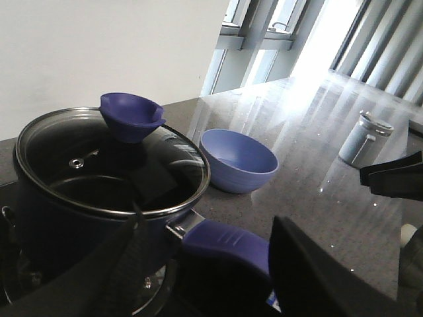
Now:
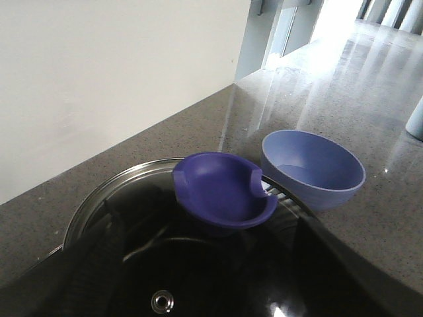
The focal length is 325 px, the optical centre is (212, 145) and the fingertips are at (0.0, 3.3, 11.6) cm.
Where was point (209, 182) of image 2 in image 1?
[126, 109]
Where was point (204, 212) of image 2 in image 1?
[116, 116]
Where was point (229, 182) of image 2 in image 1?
[139, 112]
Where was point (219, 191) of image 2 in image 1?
[131, 115]
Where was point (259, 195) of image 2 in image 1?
[154, 117]
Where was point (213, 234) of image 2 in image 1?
[119, 138]
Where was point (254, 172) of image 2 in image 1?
[158, 109]
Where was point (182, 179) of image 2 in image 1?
[106, 100]
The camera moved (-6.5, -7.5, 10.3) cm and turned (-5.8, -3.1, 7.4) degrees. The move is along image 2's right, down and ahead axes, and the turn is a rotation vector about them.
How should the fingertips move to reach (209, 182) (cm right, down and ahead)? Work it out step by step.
Same point in image 1: (126, 109)
Lens distortion: small
With the camera's turn undone = (126, 109) rotated by (5.8, 3.1, -7.4) degrees = (137, 86)
Shift in y = 86 - 182 = -96 px
Pixels from centre = 86 - 145 = -59 px
Depth = (focal length · move down - pixels from centre · move ahead) / shift = (325 · (-7.5) - (-59) · 10.3) / (-96) = (-2437.5 - (-607.7)) / (-96) = -1829.8 / (-96) = 19.1 cm
Right of the camera = (x - centre x) · depth / focal length = (209 - 212) · 19.1 / 325 = -0.2 cm
Down from the camera = (y - centre y) · depth / focal length = (182 - 145) · 19.1 / 325 = 2.2 cm
Offset = (right, down, depth) - fingertips = (-0.2, 2.2, 19.1) - (0.0, 3.3, 11.6) = (-0.2, -1.1, 7.5) cm
Is that point where the fingertips would close? no
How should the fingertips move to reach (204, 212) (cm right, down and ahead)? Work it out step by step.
Same point in image 1: (116, 116)
Lens distortion: small
With the camera's turn undone = (116, 116) rotated by (5.8, 3.1, -7.4) degrees = (129, 95)
Shift in y = 95 - 212 = -117 px
Pixels from centre = 95 - 145 = -50 px
Depth = (focal length · move down - pixels from centre · move ahead) / shift = (325 · (-7.5) - (-50) · 10.3) / (-117) = (-2437.5 - (-515)) / (-117) = -1922.5 / (-117) = 16.4 cm
Right of the camera = (x - centre x) · depth / focal length = (204 - 212) · 16.4 / 325 = -0.4 cm
Down from the camera = (y - centre y) · depth / focal length = (212 - 145) · 16.4 / 325 = 3.4 cm
Offset = (right, down, depth) - fingertips = (-0.4, 3.4, 16.4) - (0.0, 3.3, 11.6) = (-0.4, 0.1, 4.8) cm
Is that point where the fingertips would close? no
